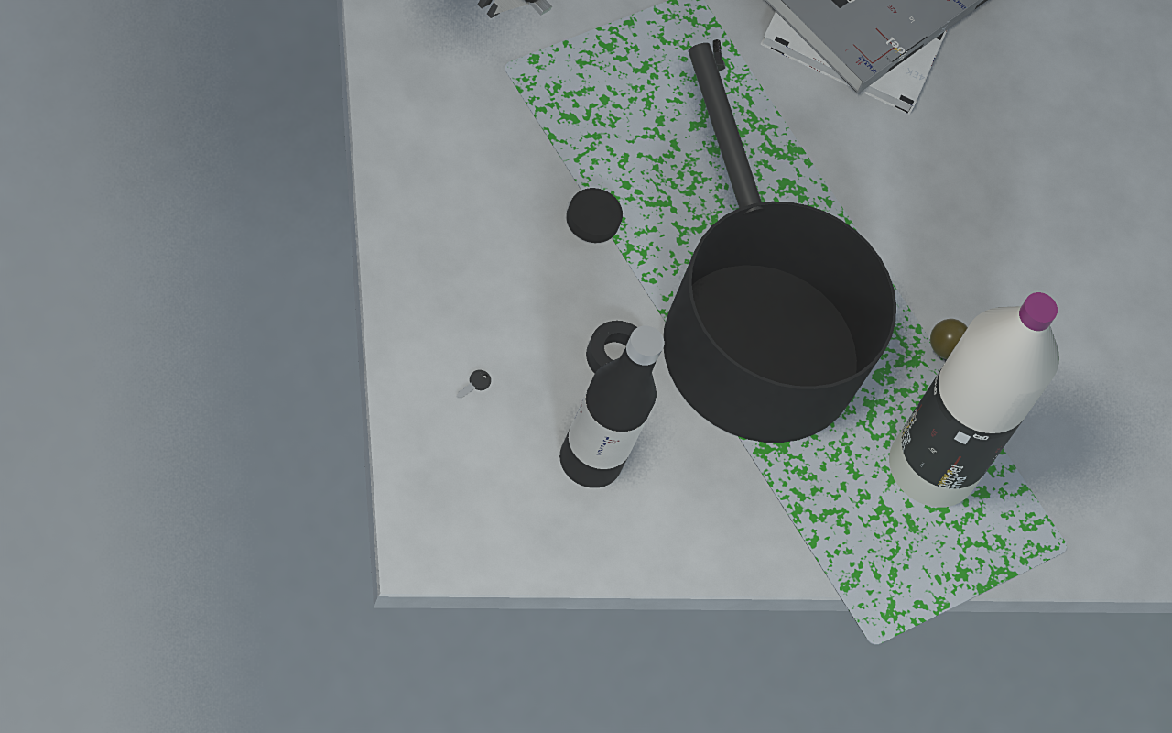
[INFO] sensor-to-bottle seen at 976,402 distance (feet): 9.5
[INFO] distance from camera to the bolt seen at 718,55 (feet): 10.7
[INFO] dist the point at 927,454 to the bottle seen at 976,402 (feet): 0.4
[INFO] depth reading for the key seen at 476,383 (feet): 9.9
